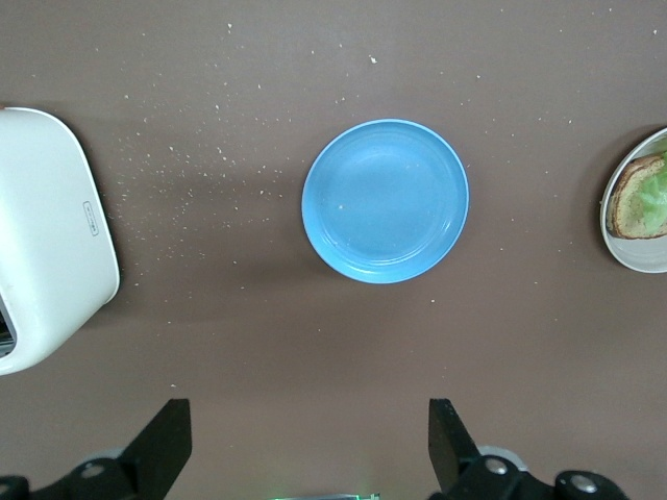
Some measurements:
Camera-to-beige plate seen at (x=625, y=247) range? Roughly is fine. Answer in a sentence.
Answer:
From the viewpoint of this photo, the beige plate seen at (x=625, y=247) is 54 cm away.
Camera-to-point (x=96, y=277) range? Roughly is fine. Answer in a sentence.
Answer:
From the viewpoint of this photo, point (x=96, y=277) is 43 cm away.
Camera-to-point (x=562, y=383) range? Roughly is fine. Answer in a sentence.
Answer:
From the viewpoint of this photo, point (x=562, y=383) is 63 cm away.
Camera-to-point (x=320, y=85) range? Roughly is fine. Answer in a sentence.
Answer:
From the viewpoint of this photo, point (x=320, y=85) is 45 cm away.
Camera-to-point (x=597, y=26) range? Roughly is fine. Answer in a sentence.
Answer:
From the viewpoint of this photo, point (x=597, y=26) is 45 cm away.
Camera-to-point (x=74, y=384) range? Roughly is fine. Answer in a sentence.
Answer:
From the viewpoint of this photo, point (x=74, y=384) is 55 cm away.
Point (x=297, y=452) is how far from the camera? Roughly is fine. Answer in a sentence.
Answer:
Point (x=297, y=452) has a depth from the camera of 63 cm.
